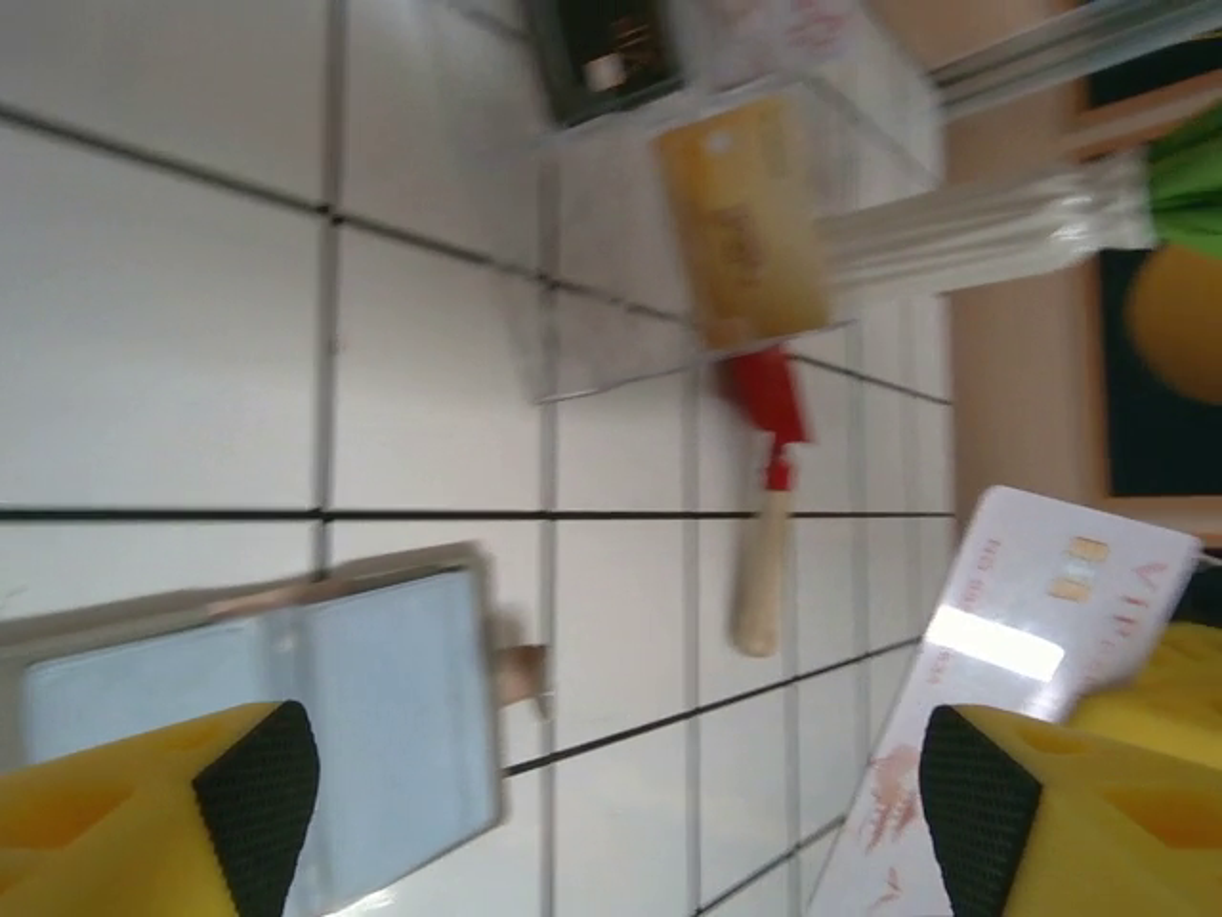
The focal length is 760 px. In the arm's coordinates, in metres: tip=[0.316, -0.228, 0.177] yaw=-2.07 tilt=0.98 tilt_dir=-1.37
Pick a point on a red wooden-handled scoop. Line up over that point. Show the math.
Red wooden-handled scoop: at (760, 377)
Spot straight below the gripper: (159, 633)
Offset right in the image: about 0.275 m
Offset up in the image: about 0.111 m
Image right, in the arm's axes = (cos(yaw), sin(yaw)) = (cos(-2.07), sin(-2.07)) = (-0.479, -0.878)
Image up, in the arm's axes = (-sin(yaw), cos(yaw)) = (0.878, -0.479)
Move = offset right * image right + offset up * image up = 0.275 * (-0.479, -0.878) + 0.111 * (0.878, -0.479) = (-0.034, -0.295) m
Target = tip + move = (0.316, -0.228) + (-0.034, -0.295) = (0.282, -0.523) m
Distance to move = sqrt((-0.034)^2 + (-0.295)^2) = 0.297 m
Lined up to begin with (within 0.02 m)? 0.297 >= 0.02, so no
